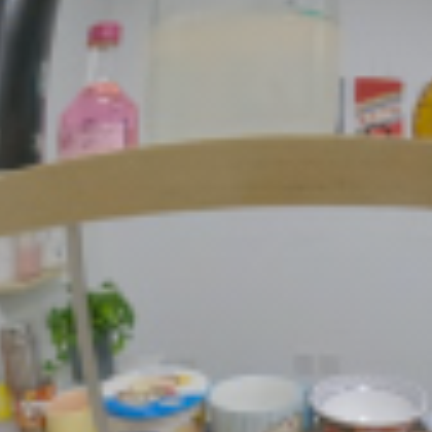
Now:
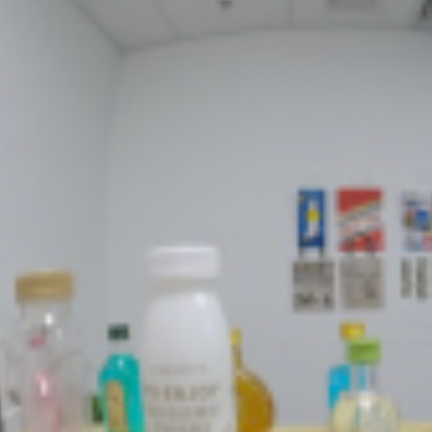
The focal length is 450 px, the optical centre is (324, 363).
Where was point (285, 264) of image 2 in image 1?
hidden
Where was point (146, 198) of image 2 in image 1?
[146, 86]
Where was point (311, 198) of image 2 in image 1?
hidden
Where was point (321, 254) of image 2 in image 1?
hidden
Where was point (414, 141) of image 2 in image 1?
out of view
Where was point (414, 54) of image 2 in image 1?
out of view
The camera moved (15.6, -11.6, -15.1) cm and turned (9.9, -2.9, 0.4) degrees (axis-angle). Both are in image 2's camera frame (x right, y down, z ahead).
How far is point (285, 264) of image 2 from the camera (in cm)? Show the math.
Match in image 1: hidden, so can't triangulate
Depth by eye ≈ 200.8 cm
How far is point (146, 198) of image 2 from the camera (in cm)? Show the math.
Match in image 1: (146, 86)
Lens distortion: too large to triangulate
Depth by eye ≈ 194.7 cm
